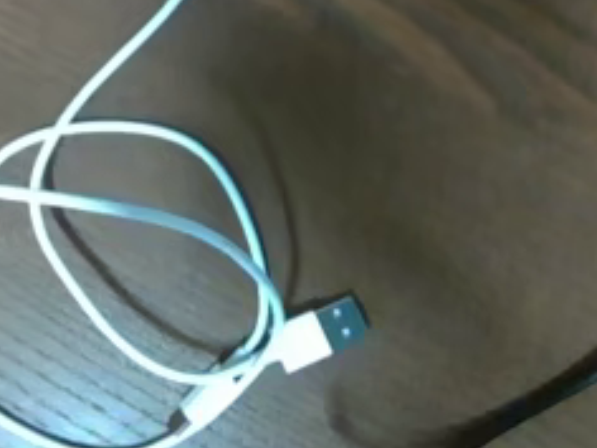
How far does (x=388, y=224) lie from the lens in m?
0.243

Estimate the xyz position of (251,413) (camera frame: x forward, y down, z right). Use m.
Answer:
(0.238, 0.055, -0.014)

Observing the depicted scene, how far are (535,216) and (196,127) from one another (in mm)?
102

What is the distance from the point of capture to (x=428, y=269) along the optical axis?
24.4cm

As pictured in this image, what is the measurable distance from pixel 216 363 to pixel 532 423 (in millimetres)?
92

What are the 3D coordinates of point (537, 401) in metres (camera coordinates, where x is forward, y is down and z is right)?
(0.245, 0.051, 0.068)

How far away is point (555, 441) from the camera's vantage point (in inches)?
9.64

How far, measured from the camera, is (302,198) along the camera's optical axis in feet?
0.791

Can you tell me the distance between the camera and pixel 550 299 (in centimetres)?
24.6

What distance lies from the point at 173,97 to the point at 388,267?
3.14 inches

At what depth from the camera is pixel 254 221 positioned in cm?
24.0

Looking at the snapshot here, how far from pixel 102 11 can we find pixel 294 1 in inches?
2.24

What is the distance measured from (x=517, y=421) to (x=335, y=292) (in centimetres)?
6.4

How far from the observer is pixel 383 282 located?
24.2 centimetres

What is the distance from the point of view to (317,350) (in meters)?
0.238

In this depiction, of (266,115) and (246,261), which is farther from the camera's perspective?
(266,115)

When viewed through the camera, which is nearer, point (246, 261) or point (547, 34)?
point (246, 261)

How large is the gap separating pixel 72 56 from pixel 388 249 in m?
0.108

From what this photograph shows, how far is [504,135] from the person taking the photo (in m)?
0.247

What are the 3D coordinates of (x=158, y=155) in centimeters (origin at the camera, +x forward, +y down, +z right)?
(23.8, -2.0, -4.2)

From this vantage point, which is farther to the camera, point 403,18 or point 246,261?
point 403,18
